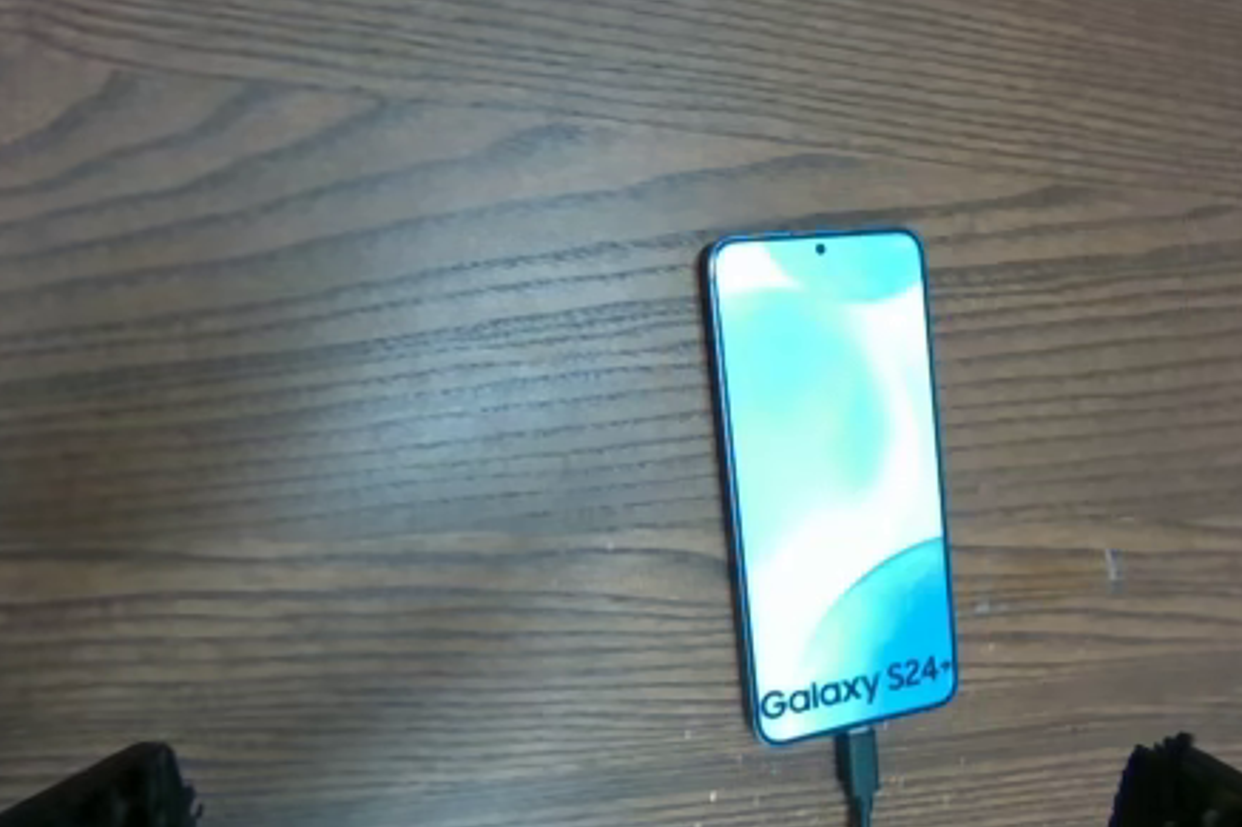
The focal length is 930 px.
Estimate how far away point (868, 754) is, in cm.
29.9
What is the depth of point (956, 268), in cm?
30.9
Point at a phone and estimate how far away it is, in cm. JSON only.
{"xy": [819, 322], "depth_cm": 28.2}
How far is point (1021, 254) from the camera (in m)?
0.32
